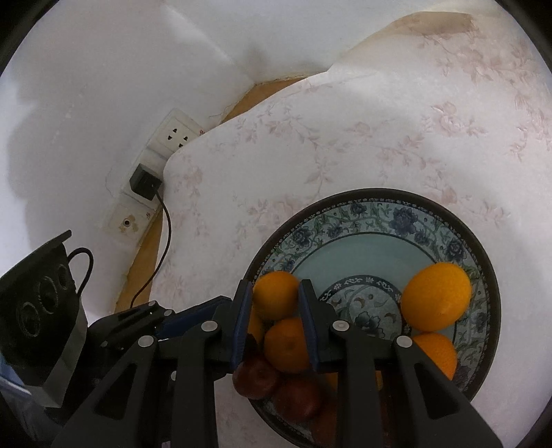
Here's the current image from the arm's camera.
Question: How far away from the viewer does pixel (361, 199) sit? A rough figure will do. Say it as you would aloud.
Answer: Five inches.

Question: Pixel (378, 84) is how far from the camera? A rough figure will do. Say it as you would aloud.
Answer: Seven inches.

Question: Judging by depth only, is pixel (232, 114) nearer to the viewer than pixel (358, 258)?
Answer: No.

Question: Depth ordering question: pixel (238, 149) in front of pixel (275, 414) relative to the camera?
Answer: No.

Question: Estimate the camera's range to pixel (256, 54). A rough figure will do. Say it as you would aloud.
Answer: Eleven inches.

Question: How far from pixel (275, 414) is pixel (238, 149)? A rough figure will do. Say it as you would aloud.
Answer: Eleven inches.

